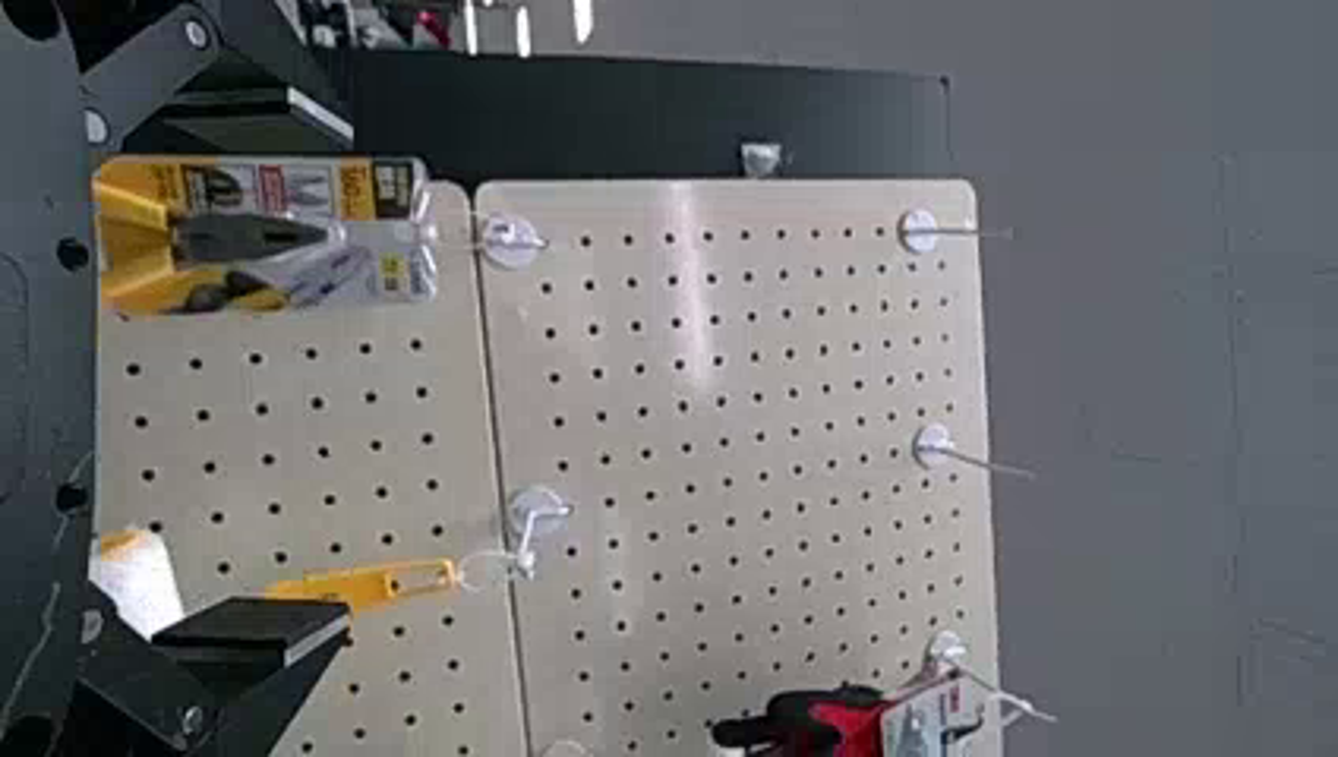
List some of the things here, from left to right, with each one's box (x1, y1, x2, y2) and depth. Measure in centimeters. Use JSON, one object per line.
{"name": "white cylindrical object", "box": [88, 530, 183, 637], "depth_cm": 27.9}
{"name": "yellow packaged tool", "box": [95, 158, 435, 315], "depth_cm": 29.4}
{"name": "yellow plastic tool", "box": [95, 180, 287, 315], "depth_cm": 29.3}
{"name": "beige pegboard", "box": [98, 183, 524, 757], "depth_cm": 38.8}
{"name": "yellow plastic tool", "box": [265, 558, 461, 615], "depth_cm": 33.2}
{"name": "beige pegboard", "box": [477, 183, 997, 757], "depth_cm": 48.5}
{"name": "metal pegboard hook", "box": [477, 214, 549, 268], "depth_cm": 42.6}
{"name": "metal pegboard hook", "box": [508, 486, 574, 580], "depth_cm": 43.8}
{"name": "metal pegboard hook", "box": [896, 208, 1013, 255], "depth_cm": 53.6}
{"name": "metal pegboard hook", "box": [912, 423, 1038, 479], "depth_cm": 54.6}
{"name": "metal pegboard hook", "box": [918, 631, 1057, 729], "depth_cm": 55.8}

